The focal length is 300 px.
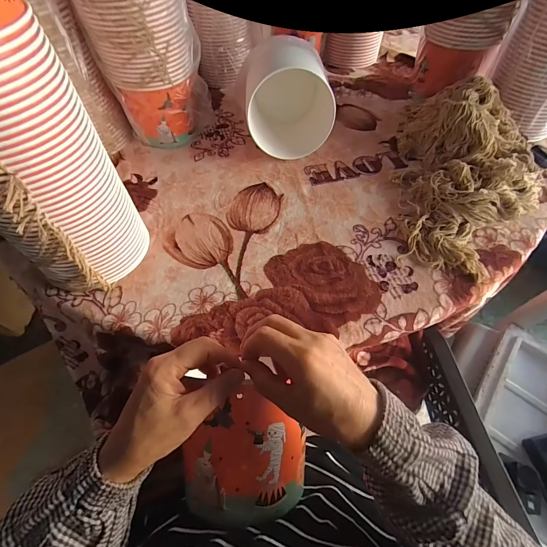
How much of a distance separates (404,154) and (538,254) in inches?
44.80

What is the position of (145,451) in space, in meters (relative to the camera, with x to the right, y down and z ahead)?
(-0.095, 0.132, 0.224)

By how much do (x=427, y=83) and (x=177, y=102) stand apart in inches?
22.50

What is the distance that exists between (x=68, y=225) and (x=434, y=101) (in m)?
0.675

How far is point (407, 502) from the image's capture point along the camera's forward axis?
9.28 inches

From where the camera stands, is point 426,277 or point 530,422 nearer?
point 426,277

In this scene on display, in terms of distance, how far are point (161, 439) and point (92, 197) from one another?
0.337 metres

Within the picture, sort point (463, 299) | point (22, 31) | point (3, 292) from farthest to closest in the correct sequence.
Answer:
point (3, 292) > point (463, 299) > point (22, 31)

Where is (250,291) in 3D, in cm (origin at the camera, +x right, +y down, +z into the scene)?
(-3.5, 2.7, 45.7)

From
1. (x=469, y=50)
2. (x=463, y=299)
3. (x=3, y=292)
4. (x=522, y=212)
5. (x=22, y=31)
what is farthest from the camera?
(x=3, y=292)

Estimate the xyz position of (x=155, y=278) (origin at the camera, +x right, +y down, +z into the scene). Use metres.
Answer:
(-0.185, 0.007, 0.476)

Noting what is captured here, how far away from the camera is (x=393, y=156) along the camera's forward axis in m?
0.631

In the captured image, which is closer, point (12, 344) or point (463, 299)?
point (463, 299)

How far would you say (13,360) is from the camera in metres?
1.248

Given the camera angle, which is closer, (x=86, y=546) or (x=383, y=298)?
(x=86, y=546)

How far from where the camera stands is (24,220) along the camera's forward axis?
1.087 feet

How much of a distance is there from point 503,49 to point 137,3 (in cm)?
67.6

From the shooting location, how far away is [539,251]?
1323 millimetres

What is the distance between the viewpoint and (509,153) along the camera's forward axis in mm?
553

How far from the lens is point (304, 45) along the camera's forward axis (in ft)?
1.936

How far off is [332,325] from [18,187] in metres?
0.395

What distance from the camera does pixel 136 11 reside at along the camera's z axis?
18.40 inches

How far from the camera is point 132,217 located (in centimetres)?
49.5
